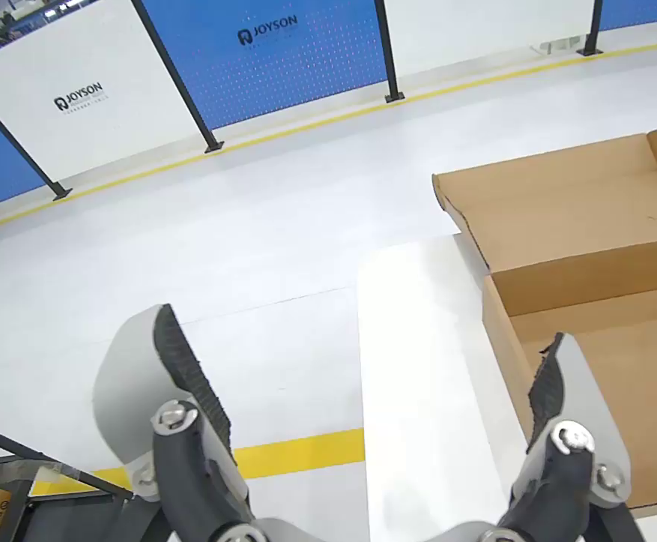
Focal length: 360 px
### Depth to pixel [109, 264], please. (in m) Round it. Use a full sentence.
In camera coordinates, pixel [109, 264] has a depth of 2.2 m.

### Measure pixel [624, 14] to pixel [22, 186], straight line. (in m) Round it. Use a full sentence.
Pixel [624, 14] and pixel [22, 186] sit about 4.9 m from each other.

### Looking at this photo, what's the depth of pixel [260, 401] in m? Round it. Use a full sentence.
Along the camera's viewing axis, pixel [260, 401] is 1.2 m out.

### Pixel [121, 169] vs pixel [38, 47]: is the first one farther from the camera? (Y/N)
Y

### Looking at this photo, what's the depth of pixel [22, 186] in m? Round it. Use a full sentence.
The range from the camera to pixel [22, 186] is 3.4 m.

### Please tell me the depth of pixel [624, 14] as seen from the camera. (in m) Round it. Use a full sentence.
The distance from the camera to pixel [624, 14] is 2.4 m.

### So how far away from us is pixel [585, 48] in this picture in m? Round it. Use a full sentence.
The photo places pixel [585, 48] at a depth of 2.5 m.

